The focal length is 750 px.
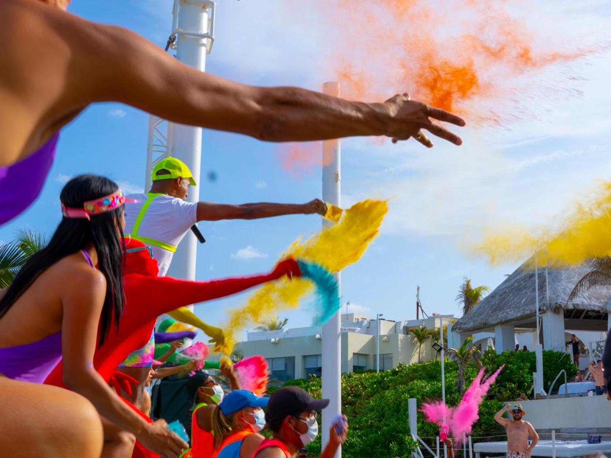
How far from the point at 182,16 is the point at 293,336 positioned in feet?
123

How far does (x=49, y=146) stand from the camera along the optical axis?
1495mm

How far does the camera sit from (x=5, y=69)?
1.36 metres

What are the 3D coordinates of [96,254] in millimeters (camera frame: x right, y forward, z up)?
(-805, 2925, -97)

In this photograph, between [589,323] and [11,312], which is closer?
[11,312]

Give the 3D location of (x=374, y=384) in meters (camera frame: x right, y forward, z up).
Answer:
(3.12, 33.35, -6.98)

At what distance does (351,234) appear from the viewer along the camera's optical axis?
498 centimetres

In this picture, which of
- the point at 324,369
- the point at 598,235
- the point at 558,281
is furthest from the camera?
the point at 558,281

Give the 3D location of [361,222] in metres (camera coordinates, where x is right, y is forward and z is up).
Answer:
(0.37, 4.95, 0.04)

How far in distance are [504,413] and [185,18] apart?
15862 millimetres

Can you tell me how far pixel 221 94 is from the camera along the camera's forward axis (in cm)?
165

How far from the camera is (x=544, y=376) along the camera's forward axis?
27.6 metres

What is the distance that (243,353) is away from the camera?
1742 inches

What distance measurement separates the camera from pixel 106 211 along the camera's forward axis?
303cm

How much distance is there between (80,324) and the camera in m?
2.62

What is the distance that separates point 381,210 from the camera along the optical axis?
16.2 feet

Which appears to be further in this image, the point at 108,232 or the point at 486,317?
the point at 486,317

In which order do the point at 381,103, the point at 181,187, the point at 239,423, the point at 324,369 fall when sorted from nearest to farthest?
the point at 381,103 < the point at 181,187 < the point at 239,423 < the point at 324,369

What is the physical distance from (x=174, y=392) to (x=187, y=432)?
118 cm

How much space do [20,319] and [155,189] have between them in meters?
2.15

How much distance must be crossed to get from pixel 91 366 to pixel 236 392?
11.1 feet

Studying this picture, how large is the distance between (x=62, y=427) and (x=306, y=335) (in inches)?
1873

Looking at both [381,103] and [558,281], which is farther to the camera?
[558,281]
